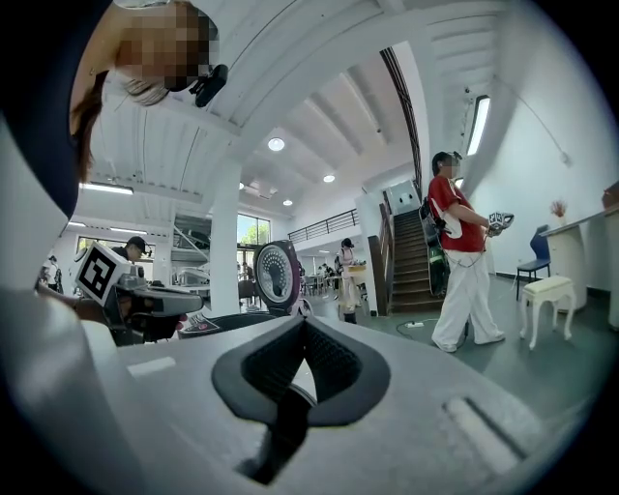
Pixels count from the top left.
The range from the camera to the surface at (373, 255) is 2.18 m.
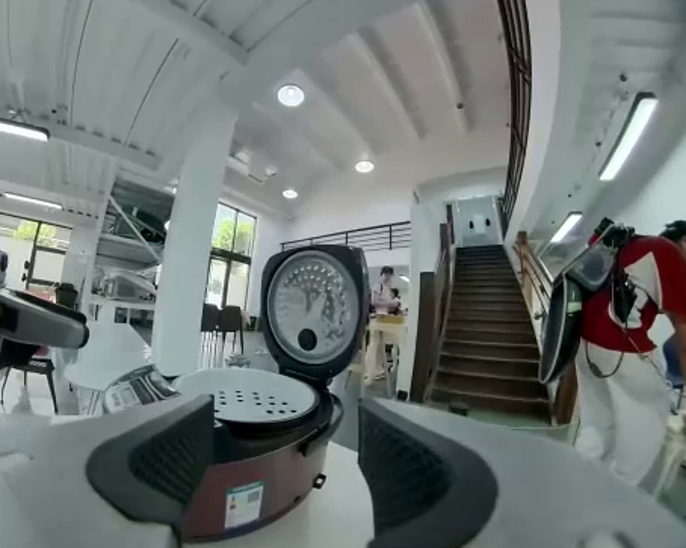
The range from the camera to the surface at (352, 183) is 6.86 m.
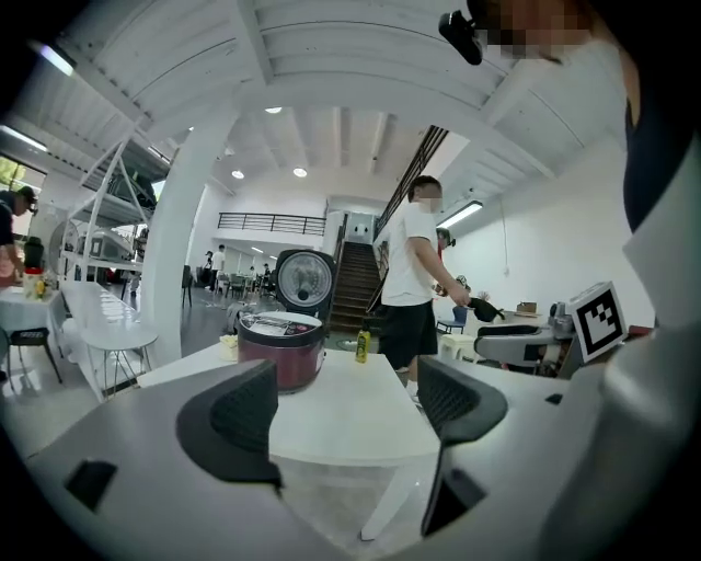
The range from the camera to the surface at (473, 148) is 1.21 m.
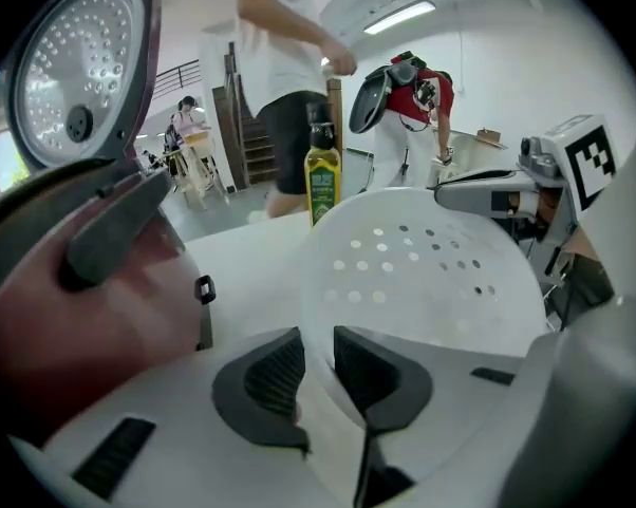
The range from the camera to the surface at (239, 259) is 0.25 m.
